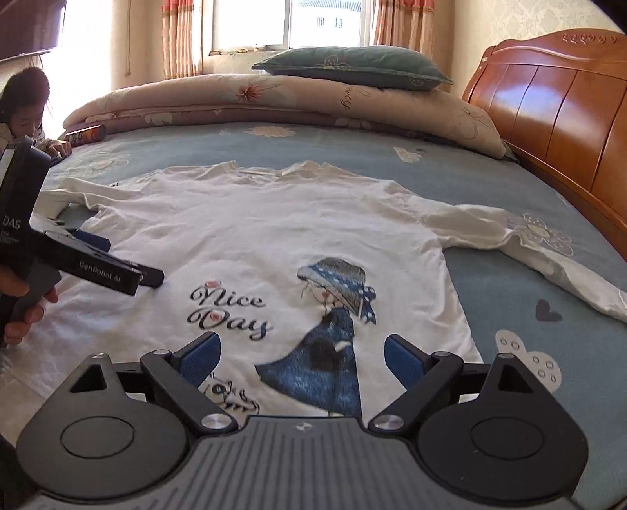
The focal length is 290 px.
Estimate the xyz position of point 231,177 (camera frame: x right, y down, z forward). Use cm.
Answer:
(-12.4, -15.4, 46.8)

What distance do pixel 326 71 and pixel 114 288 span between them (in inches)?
39.74

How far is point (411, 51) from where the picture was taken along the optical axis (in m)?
0.801

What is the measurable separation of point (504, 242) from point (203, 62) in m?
2.804

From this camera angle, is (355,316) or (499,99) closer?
(355,316)

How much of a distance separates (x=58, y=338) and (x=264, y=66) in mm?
1098

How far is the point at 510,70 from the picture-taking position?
0.858 metres

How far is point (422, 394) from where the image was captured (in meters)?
0.067

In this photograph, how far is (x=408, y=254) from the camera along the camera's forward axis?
0.985 feet

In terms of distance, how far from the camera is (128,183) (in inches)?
17.39

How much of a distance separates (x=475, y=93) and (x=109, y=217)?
1.722 meters

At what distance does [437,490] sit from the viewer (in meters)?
0.036

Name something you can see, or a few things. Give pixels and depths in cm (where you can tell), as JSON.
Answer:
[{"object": "wooden headboard", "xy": [549, 110]}, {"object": "blue patterned bedsheet", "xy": [529, 353], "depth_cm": 19.6}, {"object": "can", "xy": [84, 135], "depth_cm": 81.2}, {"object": "green pillow", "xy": [353, 67], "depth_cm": 83.4}, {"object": "rolled floral quilt", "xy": [274, 102], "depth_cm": 85.6}, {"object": "child", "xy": [23, 110]}]

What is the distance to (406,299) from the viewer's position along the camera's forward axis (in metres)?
0.248

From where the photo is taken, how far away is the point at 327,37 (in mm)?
1948

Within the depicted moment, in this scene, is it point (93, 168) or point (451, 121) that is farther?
point (451, 121)

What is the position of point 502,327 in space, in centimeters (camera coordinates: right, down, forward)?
(18.4, 5.4, 22.2)

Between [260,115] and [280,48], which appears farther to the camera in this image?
[280,48]
